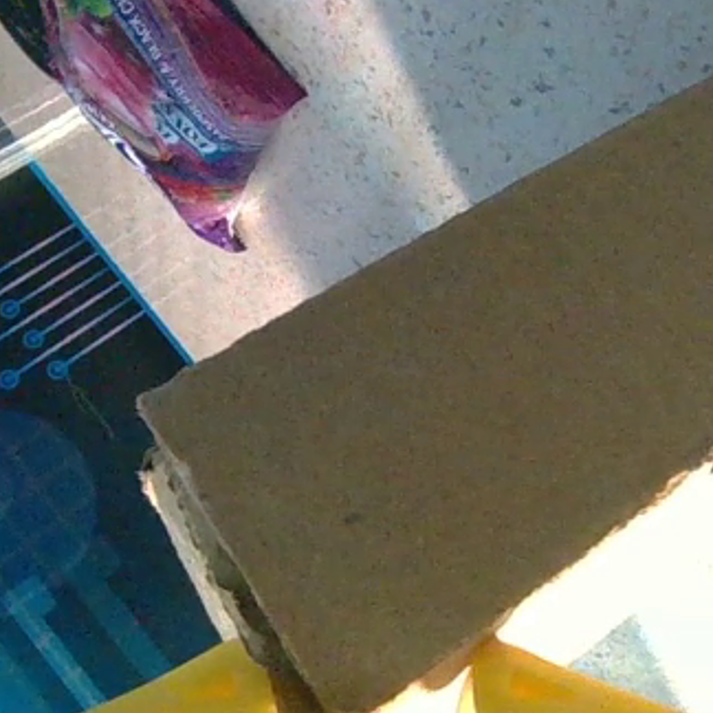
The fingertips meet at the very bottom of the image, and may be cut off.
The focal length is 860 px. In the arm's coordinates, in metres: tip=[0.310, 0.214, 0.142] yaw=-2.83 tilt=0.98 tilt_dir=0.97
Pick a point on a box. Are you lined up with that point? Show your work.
Box: pixel (403, 469)
Going straight down, the gripper lands at: (379, 689)
Error right in the picture ≈ -0.014 m (as if seen from straight overhead; perspective puts the point's pixel right of the landing spot)
Error up in the picture ≈ 0.011 m
Picture right, in the arm's axes = (cos(yaw), sin(yaw)) = (cos(-2.83), sin(-2.83)) = (-0.952, -0.307)
Picture up, in the arm's axes = (-sin(yaw), cos(yaw)) = (0.307, -0.952)
Move = error right · picture right + error up · picture up = -0.014 · (-0.952, -0.307) + 0.011 · (0.307, -0.952) = (0.017, -0.006) m
Target = tip + move = (0.310, 0.214) + (0.017, -0.006) = (0.327, 0.208) m
Length of the move = √(0.017² + (-0.006)²) = 0.018 m
Lined up (within 0.02 m)? 0.018 < 0.02, so yes
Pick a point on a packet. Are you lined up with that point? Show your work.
Packet: pixel (155, 62)
Going straight down, the gripper lands at: (379, 689)
Error right in the picture ≈ -0.238 m
Error up in the picture ≈ -0.103 m (as if seen from straight overhead; perspective puts the point's pixel above the landing spot)
Picture right, in the arm's axes = (cos(yaw), sin(yaw)) = (cos(-2.83), sin(-2.83)) = (-0.952, -0.307)
Picture up, in the arm's axes = (-sin(yaw), cos(yaw)) = (0.307, -0.952)
Move = error right · picture right + error up · picture up = -0.238 · (-0.952, -0.307) + (-0.103) · (0.307, -0.952) = (0.195, 0.171) m
Target = tip + move = (0.310, 0.214) + (0.195, 0.171) = (0.505, 0.385) m
Length of the move = √(0.195² + 0.171²) = 0.259 m
Lined up (within 0.02 m)? 0.259 ≥ 0.02, so no
